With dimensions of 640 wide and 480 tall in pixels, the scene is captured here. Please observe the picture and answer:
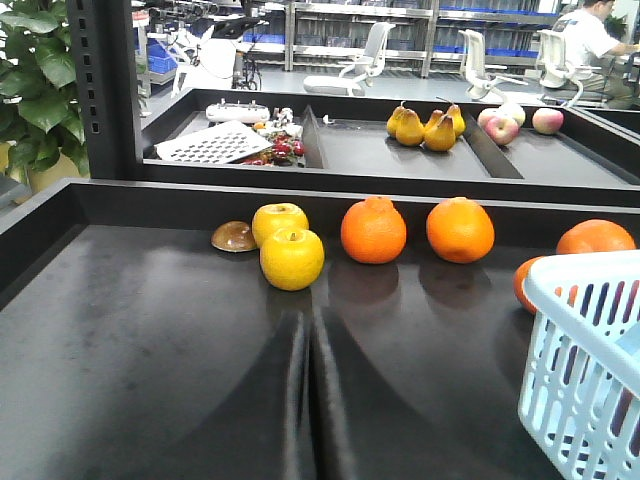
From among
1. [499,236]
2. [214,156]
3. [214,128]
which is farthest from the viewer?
[214,128]

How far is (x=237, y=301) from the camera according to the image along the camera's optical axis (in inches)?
24.31

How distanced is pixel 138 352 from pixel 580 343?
0.408 m

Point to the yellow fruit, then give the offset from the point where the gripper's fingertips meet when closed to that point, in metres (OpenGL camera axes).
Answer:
(291, 258), offset (-0.020, -0.016, -0.496)

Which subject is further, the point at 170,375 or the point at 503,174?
the point at 503,174

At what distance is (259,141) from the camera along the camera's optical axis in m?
1.098

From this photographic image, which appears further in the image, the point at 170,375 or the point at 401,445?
the point at 170,375

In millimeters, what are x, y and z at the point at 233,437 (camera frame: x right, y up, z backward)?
(-10, -29, -66)

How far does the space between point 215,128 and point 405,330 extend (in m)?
0.780

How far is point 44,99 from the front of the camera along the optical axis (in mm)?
1964

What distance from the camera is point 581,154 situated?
1.303 metres

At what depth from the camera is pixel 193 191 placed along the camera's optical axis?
77.1 centimetres

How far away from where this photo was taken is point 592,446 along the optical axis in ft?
1.191

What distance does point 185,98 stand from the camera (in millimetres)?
1413

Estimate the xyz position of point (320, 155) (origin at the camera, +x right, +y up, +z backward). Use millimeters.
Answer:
(27, 138, -1025)

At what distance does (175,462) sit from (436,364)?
1.676ft

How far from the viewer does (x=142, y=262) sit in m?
0.689

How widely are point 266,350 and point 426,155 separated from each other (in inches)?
46.87
